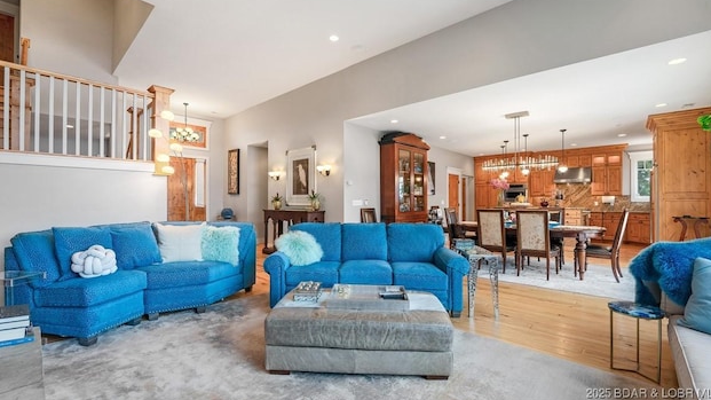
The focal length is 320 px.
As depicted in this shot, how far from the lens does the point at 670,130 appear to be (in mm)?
5120

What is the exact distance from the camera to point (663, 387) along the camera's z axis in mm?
1935

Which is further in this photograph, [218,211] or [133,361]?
[218,211]

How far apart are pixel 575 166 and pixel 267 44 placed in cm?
874

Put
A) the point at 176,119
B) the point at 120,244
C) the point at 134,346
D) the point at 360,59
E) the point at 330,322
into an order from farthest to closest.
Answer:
the point at 176,119
the point at 360,59
the point at 120,244
the point at 134,346
the point at 330,322

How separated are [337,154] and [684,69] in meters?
4.63

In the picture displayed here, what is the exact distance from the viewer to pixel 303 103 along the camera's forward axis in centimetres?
645

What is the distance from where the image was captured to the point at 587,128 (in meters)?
6.51

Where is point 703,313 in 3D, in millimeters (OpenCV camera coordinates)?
(1853, 603, 1701)

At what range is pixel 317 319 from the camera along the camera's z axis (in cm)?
202

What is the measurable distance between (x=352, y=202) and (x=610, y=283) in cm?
399

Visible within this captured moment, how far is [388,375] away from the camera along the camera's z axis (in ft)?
6.74

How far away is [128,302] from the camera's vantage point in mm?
2826

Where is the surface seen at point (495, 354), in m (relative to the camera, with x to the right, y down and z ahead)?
(1.02, 1.12, 2.33)

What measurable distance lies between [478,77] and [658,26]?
1.66 metres

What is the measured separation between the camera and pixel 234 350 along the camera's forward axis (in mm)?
2415

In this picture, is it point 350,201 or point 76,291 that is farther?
point 350,201

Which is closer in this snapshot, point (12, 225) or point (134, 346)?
point (134, 346)

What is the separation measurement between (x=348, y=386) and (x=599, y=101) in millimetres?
5120

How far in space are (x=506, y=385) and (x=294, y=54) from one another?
4.87 metres

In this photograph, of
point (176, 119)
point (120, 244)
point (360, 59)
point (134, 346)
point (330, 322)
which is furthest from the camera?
point (176, 119)

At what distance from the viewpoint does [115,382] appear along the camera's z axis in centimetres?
201

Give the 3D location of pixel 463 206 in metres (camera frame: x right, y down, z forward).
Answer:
(3.55, 0.23, 10.56)
